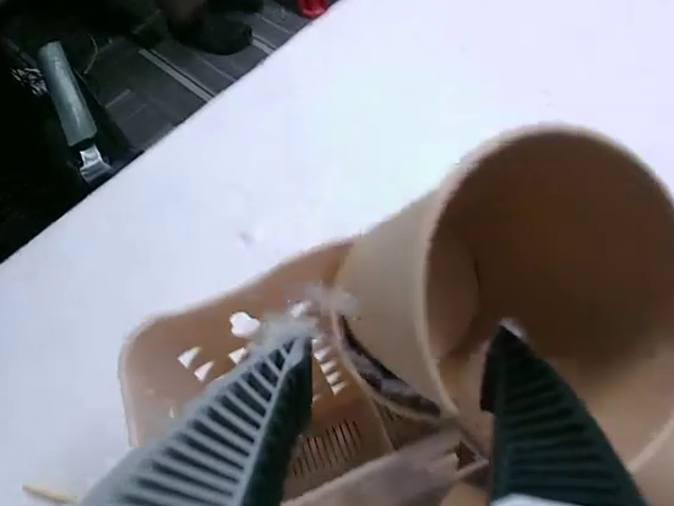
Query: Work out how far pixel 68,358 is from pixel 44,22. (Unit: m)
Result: 1.451 meters
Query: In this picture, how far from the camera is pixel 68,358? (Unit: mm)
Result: 324 millimeters
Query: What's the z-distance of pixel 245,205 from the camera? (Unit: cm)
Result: 35.0 centimeters
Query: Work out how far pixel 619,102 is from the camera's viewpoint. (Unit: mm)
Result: 347 millimeters
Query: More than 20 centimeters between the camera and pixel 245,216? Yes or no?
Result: Yes
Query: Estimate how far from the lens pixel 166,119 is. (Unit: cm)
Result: 128.7 centimeters
